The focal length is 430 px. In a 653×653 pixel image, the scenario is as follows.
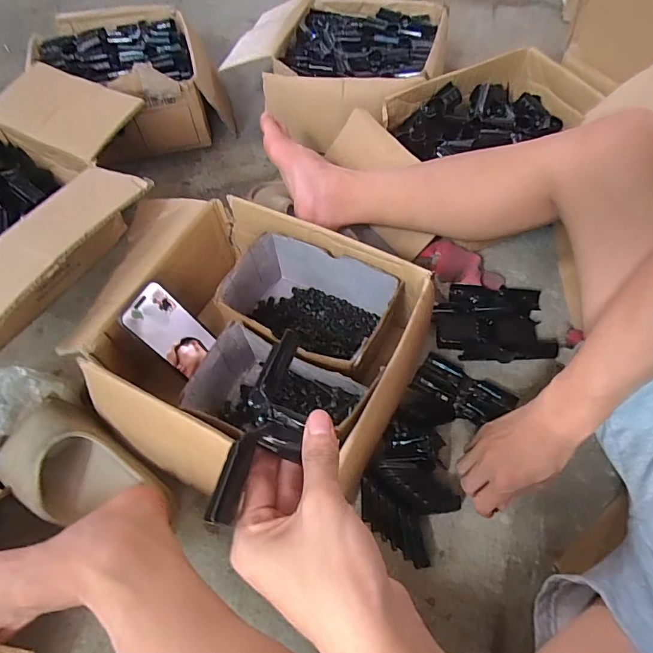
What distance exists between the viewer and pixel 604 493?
1.661 feet

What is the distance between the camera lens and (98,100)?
2.265 feet

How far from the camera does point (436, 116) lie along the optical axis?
2.518 ft

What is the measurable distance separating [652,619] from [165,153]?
0.991m

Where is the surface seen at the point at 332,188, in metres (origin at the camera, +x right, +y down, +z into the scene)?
(0.010, -0.210, 0.651)

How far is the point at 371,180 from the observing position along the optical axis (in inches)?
24.74

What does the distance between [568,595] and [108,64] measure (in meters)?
1.135

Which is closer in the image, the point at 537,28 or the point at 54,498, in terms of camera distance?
the point at 54,498

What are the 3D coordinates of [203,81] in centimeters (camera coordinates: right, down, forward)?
(-23.4, -46.8, 81.7)

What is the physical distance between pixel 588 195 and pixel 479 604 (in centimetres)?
45.2

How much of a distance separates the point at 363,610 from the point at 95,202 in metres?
0.584

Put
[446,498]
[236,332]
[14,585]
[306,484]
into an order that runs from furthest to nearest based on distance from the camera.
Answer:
1. [236,332]
2. [446,498]
3. [14,585]
4. [306,484]

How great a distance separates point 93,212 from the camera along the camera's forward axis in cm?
56.1

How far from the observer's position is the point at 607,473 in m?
0.515

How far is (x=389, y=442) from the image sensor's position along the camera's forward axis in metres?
0.523

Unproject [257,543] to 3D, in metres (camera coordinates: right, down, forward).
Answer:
(-0.039, 0.121, 0.239)

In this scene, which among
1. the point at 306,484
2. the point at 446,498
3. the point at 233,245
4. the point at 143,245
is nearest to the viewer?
the point at 306,484

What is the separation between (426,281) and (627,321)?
0.205 metres

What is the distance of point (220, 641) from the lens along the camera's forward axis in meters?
0.320

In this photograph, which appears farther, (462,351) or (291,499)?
(462,351)

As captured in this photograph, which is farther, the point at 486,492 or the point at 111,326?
the point at 111,326

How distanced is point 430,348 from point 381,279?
0.424ft

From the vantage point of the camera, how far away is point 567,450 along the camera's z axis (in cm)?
42.2
